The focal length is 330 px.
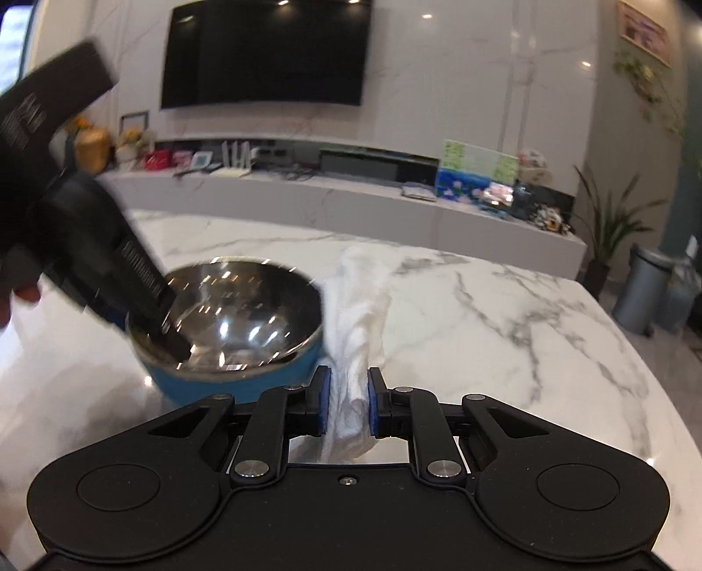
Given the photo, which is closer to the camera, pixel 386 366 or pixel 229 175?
pixel 386 366

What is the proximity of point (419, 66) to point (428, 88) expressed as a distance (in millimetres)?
126

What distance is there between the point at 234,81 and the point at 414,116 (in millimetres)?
948

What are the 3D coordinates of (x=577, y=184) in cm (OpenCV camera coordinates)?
(119.7, -58.7, 135.4)

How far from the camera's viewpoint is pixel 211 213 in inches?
60.58

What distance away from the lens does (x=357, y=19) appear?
1129 mm

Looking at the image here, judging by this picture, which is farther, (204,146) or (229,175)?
(204,146)

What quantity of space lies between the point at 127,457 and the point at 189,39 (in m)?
2.091

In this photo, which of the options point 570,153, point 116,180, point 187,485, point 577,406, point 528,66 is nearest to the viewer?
point 187,485

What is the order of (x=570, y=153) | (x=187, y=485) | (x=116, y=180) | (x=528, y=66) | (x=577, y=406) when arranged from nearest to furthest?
(x=187, y=485), (x=577, y=406), (x=528, y=66), (x=570, y=153), (x=116, y=180)

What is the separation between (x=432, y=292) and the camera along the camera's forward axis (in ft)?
1.290

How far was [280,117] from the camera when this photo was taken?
149.5 centimetres

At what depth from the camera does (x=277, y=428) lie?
0.071 metres

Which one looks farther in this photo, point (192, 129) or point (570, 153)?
point (192, 129)

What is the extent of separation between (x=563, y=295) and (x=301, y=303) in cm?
43.9

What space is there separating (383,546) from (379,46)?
5.667 feet

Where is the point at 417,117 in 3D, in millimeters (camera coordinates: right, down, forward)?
(323, -855, 1392)

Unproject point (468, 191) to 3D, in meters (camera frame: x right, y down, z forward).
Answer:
(0.576, -0.512, 1.477)

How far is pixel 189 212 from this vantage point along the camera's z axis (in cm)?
155.4

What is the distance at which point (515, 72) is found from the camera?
118.2cm

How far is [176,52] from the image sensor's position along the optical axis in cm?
129.7

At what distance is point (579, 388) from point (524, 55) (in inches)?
65.90

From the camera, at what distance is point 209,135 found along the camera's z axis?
1.604 m
